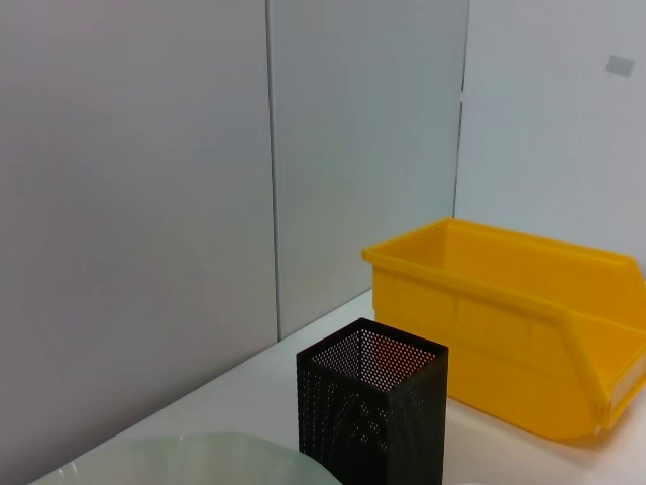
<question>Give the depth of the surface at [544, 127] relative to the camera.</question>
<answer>About 837mm.</answer>
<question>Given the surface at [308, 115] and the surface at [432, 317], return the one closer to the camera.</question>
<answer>The surface at [432, 317].</answer>
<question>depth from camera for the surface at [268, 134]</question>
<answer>About 583mm.</answer>
